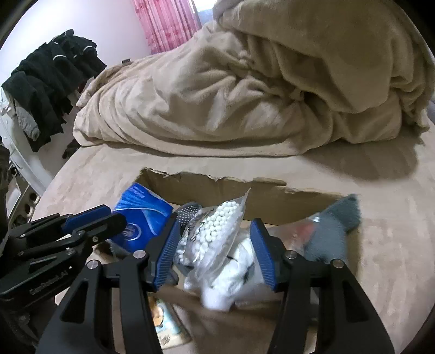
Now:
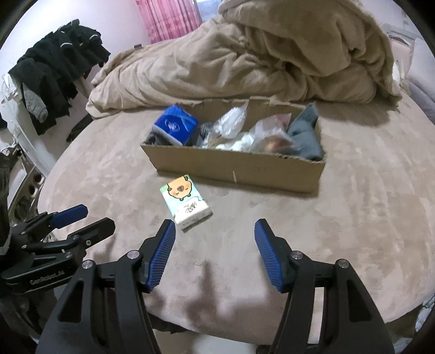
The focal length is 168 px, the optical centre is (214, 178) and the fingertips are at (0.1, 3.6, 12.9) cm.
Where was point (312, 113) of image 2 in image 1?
[353, 211]
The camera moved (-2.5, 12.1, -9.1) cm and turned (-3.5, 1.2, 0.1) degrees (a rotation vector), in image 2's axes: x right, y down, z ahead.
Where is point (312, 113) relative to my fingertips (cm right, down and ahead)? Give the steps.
Match in image 1: (353, 211)
Lens distortion: too large to triangulate
Depth: about 20.3 cm
Right of the camera: about 14.4 cm
Down from the camera: about -9.6 cm
Offset = (right, down, depth) - fingertips = (14.4, -9.6, 20.3) - (0.1, 3.6, 12.9) = (14.3, -13.2, 7.4) cm
Between the fingers? no
